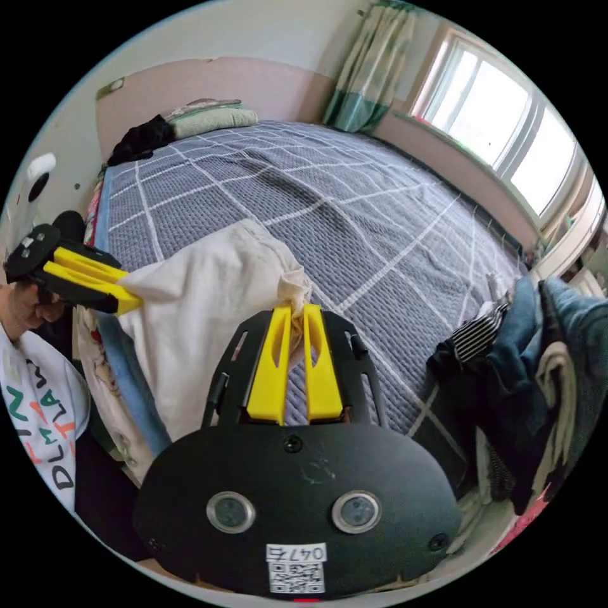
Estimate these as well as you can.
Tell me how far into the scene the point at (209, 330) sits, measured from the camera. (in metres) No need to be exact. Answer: 0.15 m
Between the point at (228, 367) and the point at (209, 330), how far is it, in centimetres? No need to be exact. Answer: 9 cm
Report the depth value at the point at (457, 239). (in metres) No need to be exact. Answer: 0.42 m
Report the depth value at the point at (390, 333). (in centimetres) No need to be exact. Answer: 20 cm
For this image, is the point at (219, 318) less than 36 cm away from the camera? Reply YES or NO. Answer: YES
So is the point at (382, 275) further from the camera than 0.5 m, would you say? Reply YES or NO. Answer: NO
